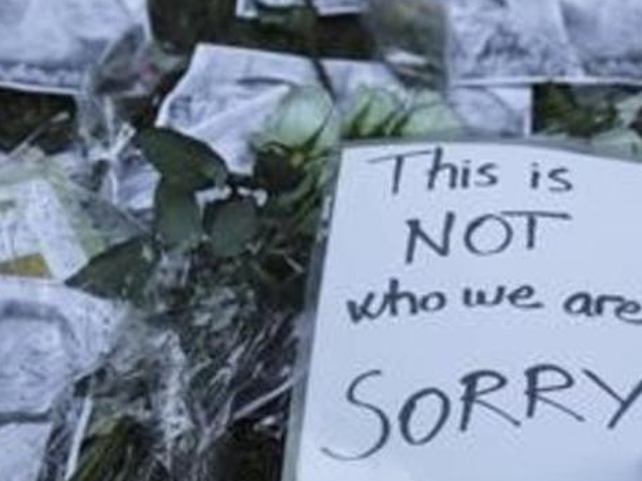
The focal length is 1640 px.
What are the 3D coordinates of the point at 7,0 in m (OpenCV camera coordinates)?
(-0.27, -0.21, 1.47)

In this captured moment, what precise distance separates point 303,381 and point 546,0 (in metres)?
0.62

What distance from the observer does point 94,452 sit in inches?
41.7

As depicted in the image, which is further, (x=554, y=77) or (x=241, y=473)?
(x=554, y=77)

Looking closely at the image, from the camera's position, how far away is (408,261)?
1096mm

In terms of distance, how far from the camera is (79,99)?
1.39 metres

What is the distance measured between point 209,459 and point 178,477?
3 centimetres

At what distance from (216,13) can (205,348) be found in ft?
1.71

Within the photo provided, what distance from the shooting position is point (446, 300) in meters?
1.07

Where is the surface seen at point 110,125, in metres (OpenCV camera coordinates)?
(-0.17, -0.09, 1.34)

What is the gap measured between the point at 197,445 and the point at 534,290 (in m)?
0.24

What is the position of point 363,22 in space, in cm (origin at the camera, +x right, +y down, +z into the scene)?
(4, -20, 151)

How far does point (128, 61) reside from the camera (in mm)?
1433

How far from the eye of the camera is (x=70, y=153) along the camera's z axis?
1327 mm

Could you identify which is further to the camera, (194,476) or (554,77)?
(554,77)

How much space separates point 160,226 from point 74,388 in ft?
0.40

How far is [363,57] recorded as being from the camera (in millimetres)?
1489

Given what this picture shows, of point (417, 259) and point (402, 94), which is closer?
point (417, 259)

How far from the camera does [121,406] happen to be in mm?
1093

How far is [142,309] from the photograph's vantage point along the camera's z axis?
1.13 m

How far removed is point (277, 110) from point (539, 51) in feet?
0.97
